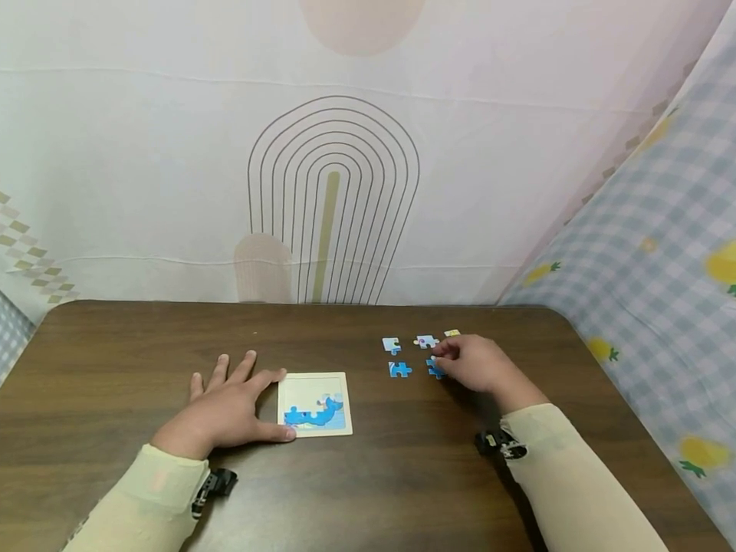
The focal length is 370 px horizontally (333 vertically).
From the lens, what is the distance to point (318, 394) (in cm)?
57.3

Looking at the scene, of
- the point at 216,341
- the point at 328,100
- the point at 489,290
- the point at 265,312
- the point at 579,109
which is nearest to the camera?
the point at 328,100

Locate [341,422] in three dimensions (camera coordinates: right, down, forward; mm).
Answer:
(-41, 244, 548)

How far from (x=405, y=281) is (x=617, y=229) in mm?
393

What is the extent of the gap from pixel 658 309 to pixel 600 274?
0.128 m

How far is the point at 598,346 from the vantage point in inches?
30.09

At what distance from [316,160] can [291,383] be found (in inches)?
14.89

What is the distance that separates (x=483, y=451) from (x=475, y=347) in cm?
16.7

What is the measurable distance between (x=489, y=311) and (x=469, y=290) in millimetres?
91

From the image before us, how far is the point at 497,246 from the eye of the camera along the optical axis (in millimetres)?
666

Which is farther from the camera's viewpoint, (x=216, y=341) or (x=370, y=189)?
(x=216, y=341)

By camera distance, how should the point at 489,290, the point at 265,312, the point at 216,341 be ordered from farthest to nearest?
1. the point at 489,290
2. the point at 265,312
3. the point at 216,341

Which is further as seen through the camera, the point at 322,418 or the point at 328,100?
the point at 322,418

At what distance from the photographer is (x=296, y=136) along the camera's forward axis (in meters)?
0.459

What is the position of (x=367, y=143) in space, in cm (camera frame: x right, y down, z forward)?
(-0.1, -19.2, 48.2)

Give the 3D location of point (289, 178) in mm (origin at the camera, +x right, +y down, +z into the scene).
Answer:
(-110, -150, 503)

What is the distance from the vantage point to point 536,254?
0.709 metres

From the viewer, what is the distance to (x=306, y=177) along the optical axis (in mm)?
509

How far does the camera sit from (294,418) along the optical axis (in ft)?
1.763

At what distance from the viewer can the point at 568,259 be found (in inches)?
29.65

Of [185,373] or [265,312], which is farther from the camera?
[265,312]

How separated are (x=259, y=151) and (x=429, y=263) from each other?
1.179ft

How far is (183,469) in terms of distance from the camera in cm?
37.2
